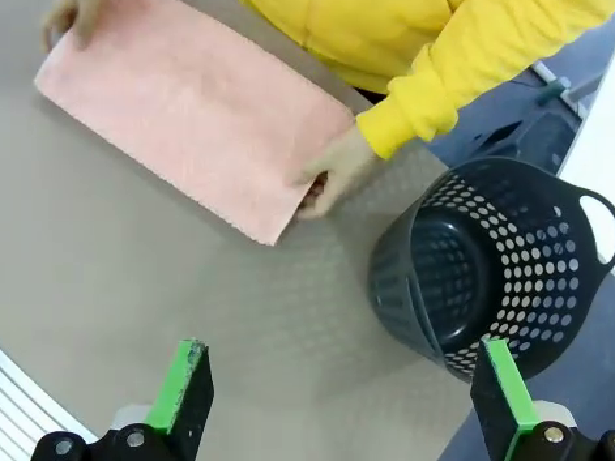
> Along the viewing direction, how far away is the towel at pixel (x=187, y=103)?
It's about 580 millimetres away.
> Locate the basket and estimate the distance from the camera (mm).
(x=494, y=261), 638 millimetres
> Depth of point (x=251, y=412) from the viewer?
581 millimetres, roughly.
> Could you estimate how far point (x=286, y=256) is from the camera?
Approximately 618 millimetres.
